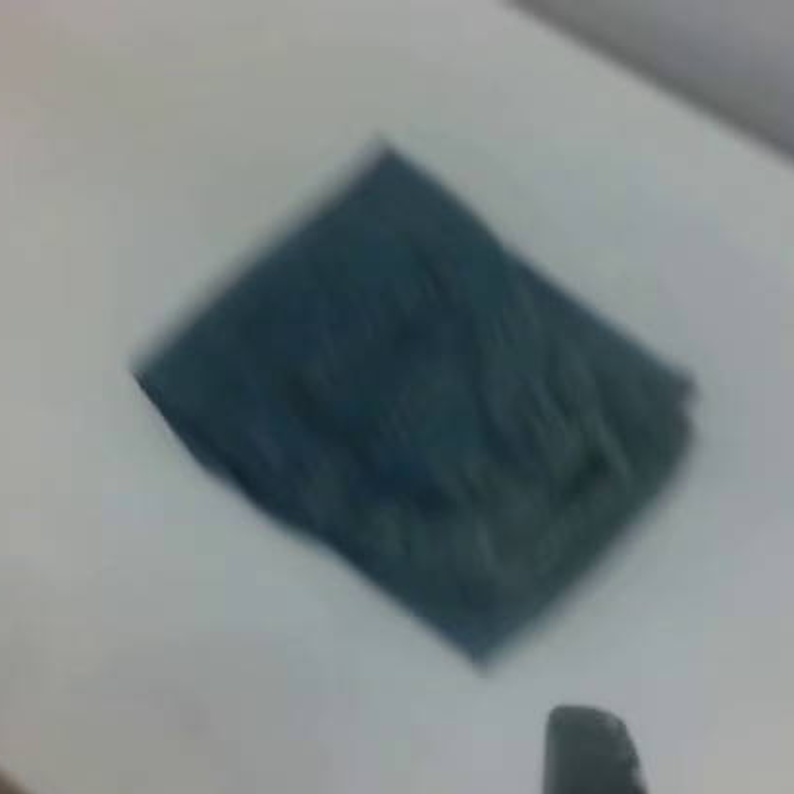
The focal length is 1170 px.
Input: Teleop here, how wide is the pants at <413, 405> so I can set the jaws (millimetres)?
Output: 262 mm
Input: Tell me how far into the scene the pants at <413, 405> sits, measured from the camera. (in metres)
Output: 0.640 m
